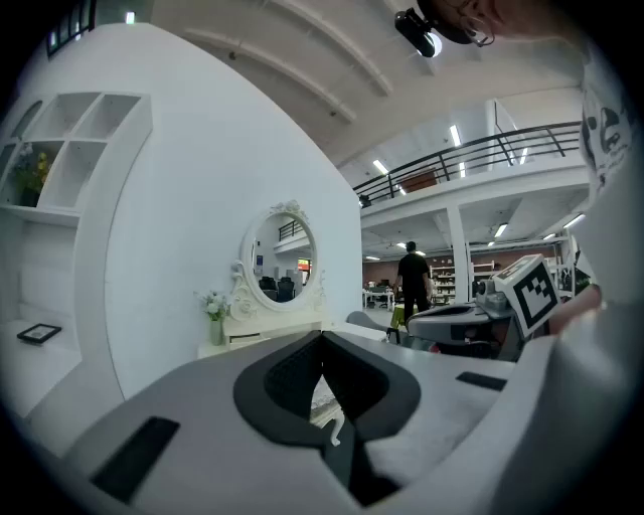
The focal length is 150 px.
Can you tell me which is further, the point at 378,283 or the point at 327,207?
the point at 378,283

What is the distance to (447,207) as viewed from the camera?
229.4 cm

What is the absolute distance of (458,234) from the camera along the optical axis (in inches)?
84.75

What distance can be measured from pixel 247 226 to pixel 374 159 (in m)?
5.24

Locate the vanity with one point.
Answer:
(263, 337)

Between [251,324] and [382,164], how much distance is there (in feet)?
18.89

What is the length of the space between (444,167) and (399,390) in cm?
393.7

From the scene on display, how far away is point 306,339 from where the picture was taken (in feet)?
0.31

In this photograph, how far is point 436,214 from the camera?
2.69 m

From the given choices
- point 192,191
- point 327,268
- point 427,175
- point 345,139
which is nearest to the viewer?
point 192,191

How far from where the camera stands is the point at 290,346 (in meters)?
0.08

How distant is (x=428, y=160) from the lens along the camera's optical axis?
298.1 cm

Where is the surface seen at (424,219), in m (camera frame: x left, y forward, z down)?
(-2.365, 3.044, -0.878)

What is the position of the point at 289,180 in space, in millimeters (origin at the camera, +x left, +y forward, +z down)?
(232, 1042, -574)

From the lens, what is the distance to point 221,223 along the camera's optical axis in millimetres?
732

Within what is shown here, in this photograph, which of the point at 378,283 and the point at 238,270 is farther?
the point at 378,283

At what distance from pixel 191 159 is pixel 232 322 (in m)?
0.93

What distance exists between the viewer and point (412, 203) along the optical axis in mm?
2850
